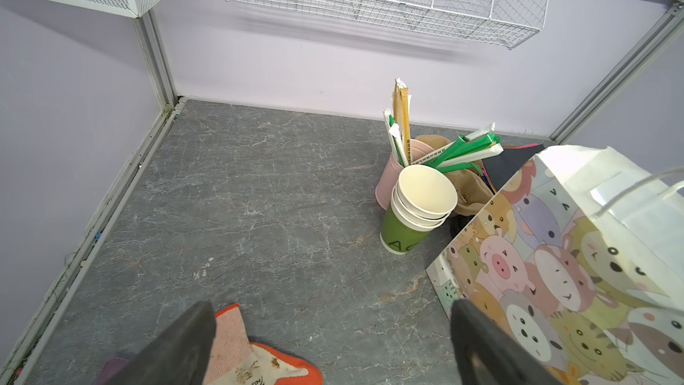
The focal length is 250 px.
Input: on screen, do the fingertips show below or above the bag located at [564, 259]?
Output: The fingertips appear below the bag located at [564, 259] in the image.
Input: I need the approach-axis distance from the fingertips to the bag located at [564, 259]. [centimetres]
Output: Something like 10.6 centimetres.
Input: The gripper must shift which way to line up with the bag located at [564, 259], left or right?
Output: Hmm, right.
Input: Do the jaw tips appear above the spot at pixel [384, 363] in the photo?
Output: Yes.
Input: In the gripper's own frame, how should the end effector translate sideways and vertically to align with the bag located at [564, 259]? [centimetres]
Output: Go 21.2 centimetres right and 7.8 centimetres down.
